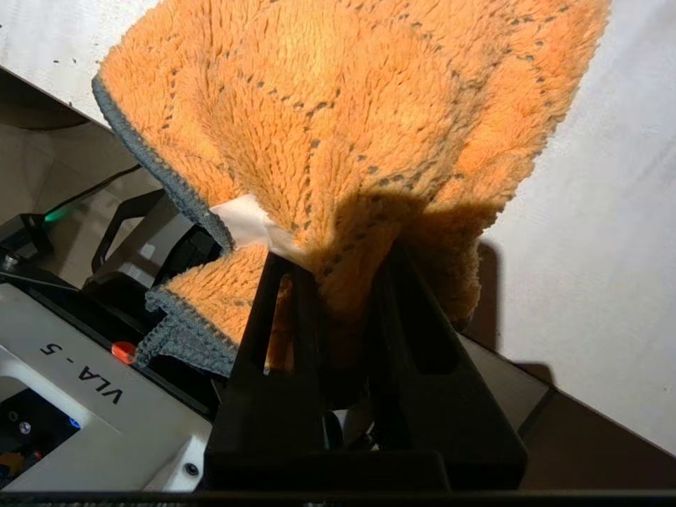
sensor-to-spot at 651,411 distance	18cm
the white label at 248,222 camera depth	12cm
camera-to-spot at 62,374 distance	26cm
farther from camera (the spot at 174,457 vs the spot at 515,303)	the spot at 174,457
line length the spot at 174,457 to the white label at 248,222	21cm
